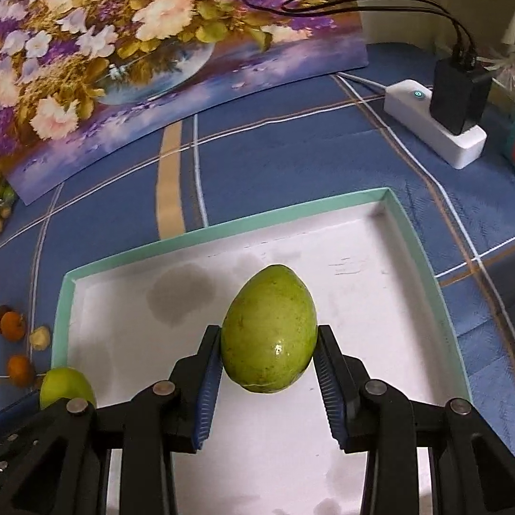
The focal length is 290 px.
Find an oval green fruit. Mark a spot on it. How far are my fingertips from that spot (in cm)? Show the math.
Where the fingertips would meet: at (268, 338), depth: about 12.9 cm
Oval green fruit: at (268, 338), depth: about 9.3 cm
Ahead = object depth - fingertip depth = 9.3 - 12.9 = -3.6 cm
Right of the fingertips: about 0.0 cm
Down from the fingertips: about -1.0 cm
Straight-line distance = sqrt(ahead^2 + right^2 + down^2) = sqrt((-3.6)^2 + 0.0^2 + (-1.0)^2) = 3.7 cm
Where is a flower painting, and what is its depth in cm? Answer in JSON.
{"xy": [91, 40], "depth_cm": 23.6}
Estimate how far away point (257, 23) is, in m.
0.270
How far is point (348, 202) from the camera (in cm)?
20.4
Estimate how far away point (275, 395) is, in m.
0.173
